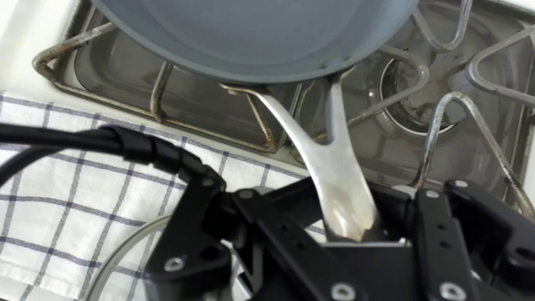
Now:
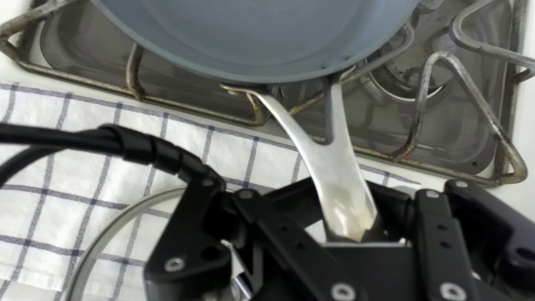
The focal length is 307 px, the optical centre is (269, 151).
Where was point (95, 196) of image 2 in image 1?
[114, 212]
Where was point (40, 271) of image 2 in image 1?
[60, 279]
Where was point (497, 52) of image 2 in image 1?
[513, 95]
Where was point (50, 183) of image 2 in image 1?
[75, 197]
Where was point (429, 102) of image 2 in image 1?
[441, 137]
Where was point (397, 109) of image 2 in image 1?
[408, 143]
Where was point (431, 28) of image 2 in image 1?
[447, 66]
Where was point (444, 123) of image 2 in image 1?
[456, 159]
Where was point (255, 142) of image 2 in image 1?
[266, 169]
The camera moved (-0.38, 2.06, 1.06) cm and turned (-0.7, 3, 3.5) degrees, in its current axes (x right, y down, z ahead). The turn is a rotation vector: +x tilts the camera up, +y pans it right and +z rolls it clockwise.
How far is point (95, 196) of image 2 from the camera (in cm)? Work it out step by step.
Same point in image 1: (114, 212)
Lens distortion: small
With the camera's turn undone = (114, 212) rotated by (0.7, -3, -3.5) degrees = (98, 220)
Disparity in y = 220 - 196 = 24 px
Pixels from centre = 220 - 151 = 69 px
Depth = (focal length × move down - pixels from centre × move ahead) / disparity = (307 × 2.06 - 69 × 1.06) / 24 = (632.42 - 73.14) / 24 = 559.28 / 24 = 23.3 cm
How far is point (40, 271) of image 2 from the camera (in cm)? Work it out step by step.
Same point in image 1: (60, 279)
Lens distortion: small
With the camera's turn undone = (60, 279) rotated by (0.7, -3, -3.5) degrees = (45, 293)
Disparity in y = 293 - 271 = 22 px
Pixels from centre = 293 - 151 = 142 px
Depth = (focal length × move down - pixels from centre × move ahead) / disparity = (307 × 2.06 - 142 × 1.06) / 22 = (632.42 - 150.52) / 22 = 481.9 / 22 = 21.9 cm
